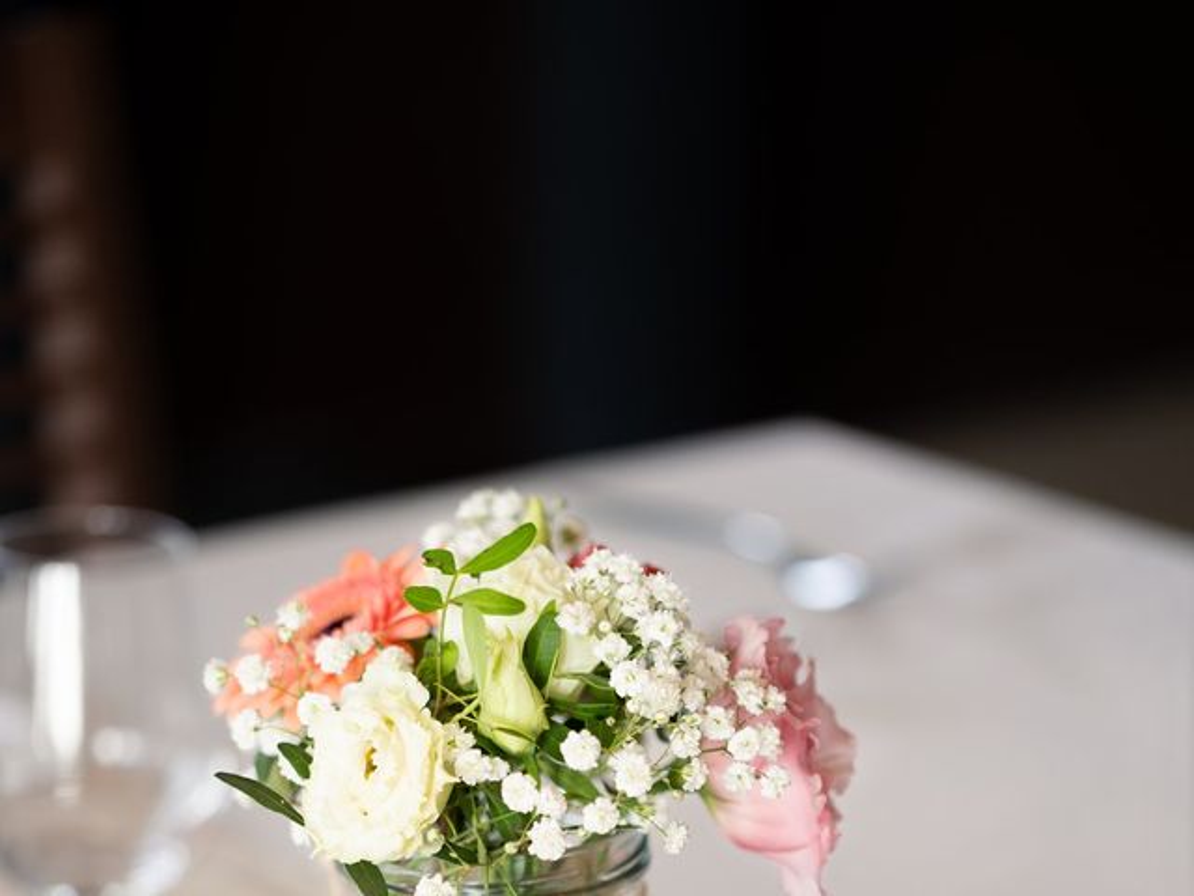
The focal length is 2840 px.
Operator: Kindly provide the distance between the green leaf at pixel 541,648 and the white blossom cluster at pixel 499,523.
Robot: about 10.1 cm
Operator: For this image, determine the depth of the white blossom cluster at pixel 499,523.
Robot: about 79.2 cm
Operator: dist the peach colored flower at pixel 323,618 to the silver utensil at pixel 750,546?
Robot: about 56.8 cm
Operator: The silver utensil at pixel 750,546 and the white rose at pixel 375,768: which one is nearer to the camera?
Robot: the white rose
Operator: Is point 855,611 nearer to the camera than the green bud at pixel 510,700, or the other way round?
Robot: the green bud at pixel 510,700
Operator: How far is the white rose at pixel 375,768 located from the green bud at pixel 510,700?
Robot: about 3.6 cm
Operator: Between the green leaf at pixel 541,648 and point 991,682, which is further from where the shot was taken?
Robot: point 991,682
Operator: What depth would a depth sensor at the camera report for the peach colored flower at pixel 323,618?
Robot: about 73.2 cm
